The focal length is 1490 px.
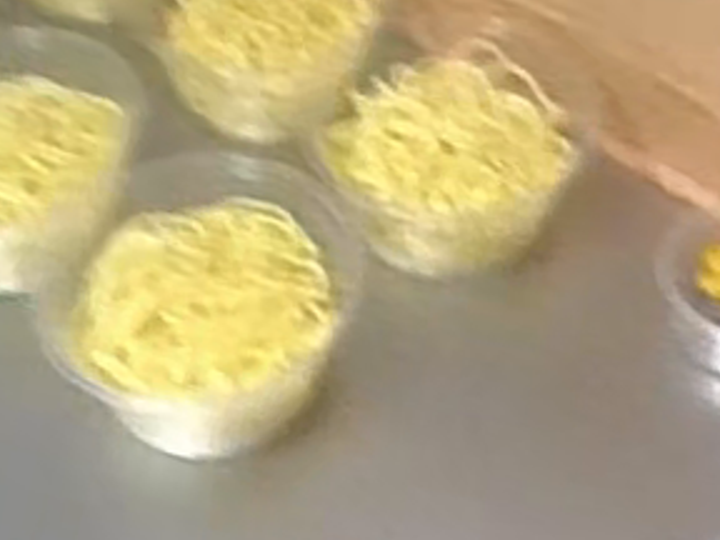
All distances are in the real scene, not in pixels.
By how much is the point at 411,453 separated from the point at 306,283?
0.140 m

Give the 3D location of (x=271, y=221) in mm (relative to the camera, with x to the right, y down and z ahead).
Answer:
(-47, -26, 788)

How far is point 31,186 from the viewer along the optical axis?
83.8 centimetres

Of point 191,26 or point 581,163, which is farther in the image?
point 191,26

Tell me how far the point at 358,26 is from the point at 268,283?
0.731ft

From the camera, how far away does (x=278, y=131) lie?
0.902 m

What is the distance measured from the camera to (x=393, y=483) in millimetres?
856

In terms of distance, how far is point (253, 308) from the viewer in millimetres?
759

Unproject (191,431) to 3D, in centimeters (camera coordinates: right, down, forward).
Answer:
(-8.3, 7.9, 73.9)

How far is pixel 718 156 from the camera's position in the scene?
2.775 feet

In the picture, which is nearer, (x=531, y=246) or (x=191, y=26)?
(x=531, y=246)

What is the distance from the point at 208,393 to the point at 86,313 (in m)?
0.083

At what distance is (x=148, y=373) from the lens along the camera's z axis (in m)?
0.745

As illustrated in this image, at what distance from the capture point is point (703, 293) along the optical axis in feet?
2.633

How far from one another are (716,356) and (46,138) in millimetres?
396

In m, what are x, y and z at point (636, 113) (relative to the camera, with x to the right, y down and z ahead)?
(0.162, -0.092, 0.871)

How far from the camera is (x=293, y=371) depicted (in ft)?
2.461

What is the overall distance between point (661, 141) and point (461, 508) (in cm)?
24.4

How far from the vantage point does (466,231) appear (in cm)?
81.7

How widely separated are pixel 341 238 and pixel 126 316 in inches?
4.60

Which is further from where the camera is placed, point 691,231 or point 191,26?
point 191,26
